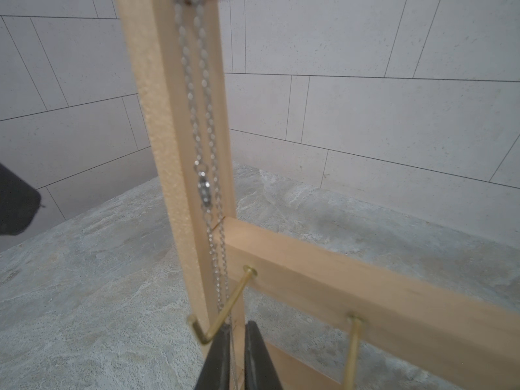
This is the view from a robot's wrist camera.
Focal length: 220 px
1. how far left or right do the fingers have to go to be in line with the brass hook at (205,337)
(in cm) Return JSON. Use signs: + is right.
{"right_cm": -1.1}
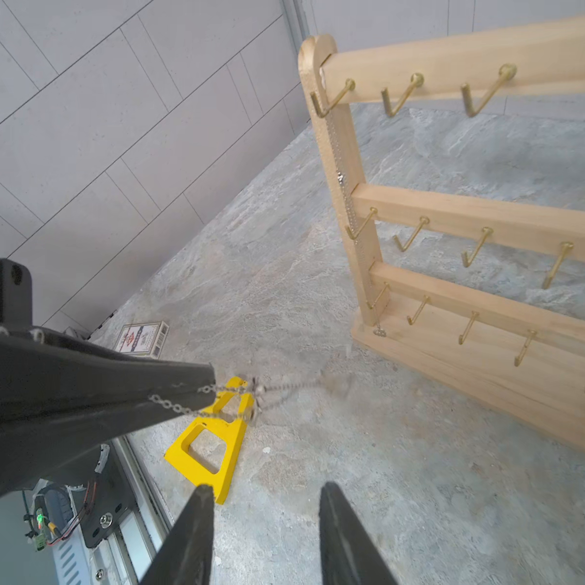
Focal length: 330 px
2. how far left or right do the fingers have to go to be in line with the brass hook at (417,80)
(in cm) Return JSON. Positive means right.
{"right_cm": 7.7}
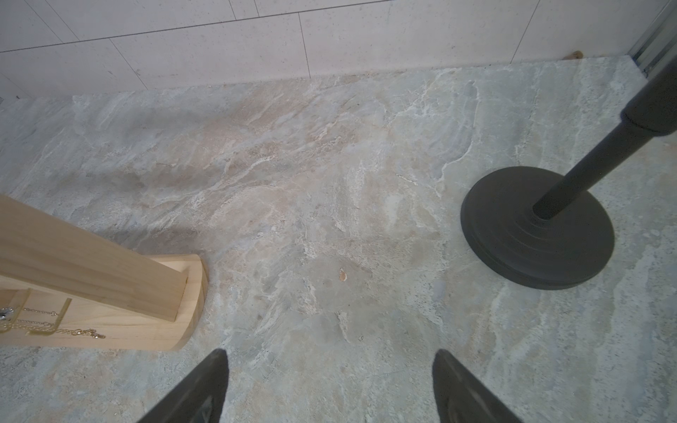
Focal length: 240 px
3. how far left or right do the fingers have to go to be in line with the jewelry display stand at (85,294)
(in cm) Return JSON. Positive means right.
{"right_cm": -15.7}
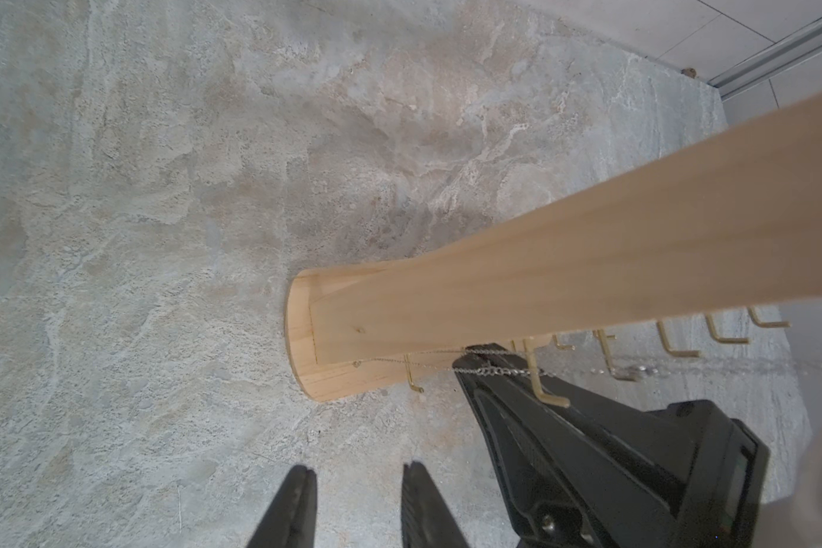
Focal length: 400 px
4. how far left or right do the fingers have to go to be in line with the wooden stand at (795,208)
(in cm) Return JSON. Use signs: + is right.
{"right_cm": 6.6}
